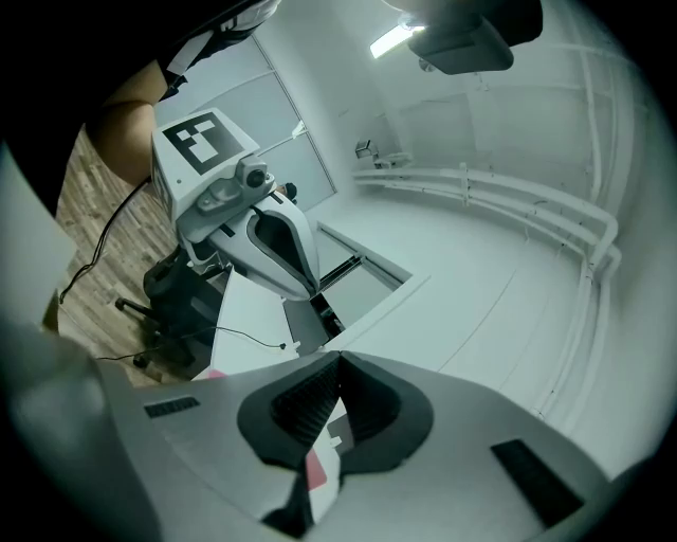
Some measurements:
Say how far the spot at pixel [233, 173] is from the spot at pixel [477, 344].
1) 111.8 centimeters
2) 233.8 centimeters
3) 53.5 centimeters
1
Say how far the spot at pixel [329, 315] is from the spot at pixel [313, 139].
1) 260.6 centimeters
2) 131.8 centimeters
1
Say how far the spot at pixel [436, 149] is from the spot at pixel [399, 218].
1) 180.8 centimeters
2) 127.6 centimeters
2
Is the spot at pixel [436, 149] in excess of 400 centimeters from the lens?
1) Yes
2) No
2
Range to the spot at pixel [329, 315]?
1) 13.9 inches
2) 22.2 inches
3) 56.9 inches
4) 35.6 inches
3
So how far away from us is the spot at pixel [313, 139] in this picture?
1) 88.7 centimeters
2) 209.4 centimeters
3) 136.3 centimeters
2
